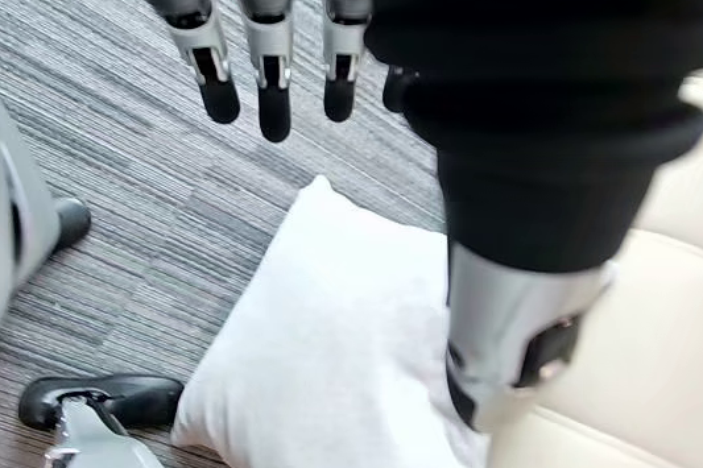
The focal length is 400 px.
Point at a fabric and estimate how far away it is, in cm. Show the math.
Location: (317, 392)
Edges: (239, 302), (486, 447)
Size in the image = sqrt((486 - 239)^2 + (447 - 302)^2) = 286 px
Actual size: about 31.0 cm
Depth = focal length * actual size / size in the image = 400 * 31.0 / 286 = 43.4 cm
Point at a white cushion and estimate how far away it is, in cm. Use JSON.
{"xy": [627, 434], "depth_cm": 33.6}
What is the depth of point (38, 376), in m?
0.499
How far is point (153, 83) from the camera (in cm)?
58.8
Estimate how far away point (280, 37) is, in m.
0.141
